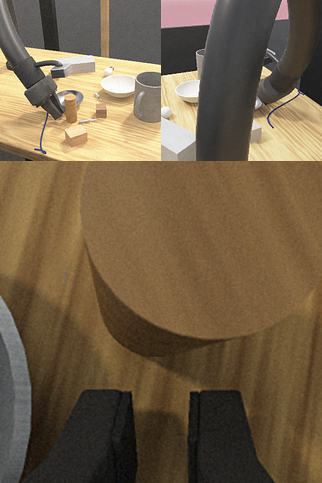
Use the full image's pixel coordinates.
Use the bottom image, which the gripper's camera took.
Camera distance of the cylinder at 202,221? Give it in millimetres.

54 millimetres

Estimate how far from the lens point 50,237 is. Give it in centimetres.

12 centimetres

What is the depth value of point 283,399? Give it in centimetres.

13 centimetres

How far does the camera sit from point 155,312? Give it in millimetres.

53 millimetres

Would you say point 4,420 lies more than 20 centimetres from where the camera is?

no

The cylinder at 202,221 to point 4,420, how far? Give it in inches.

3 inches

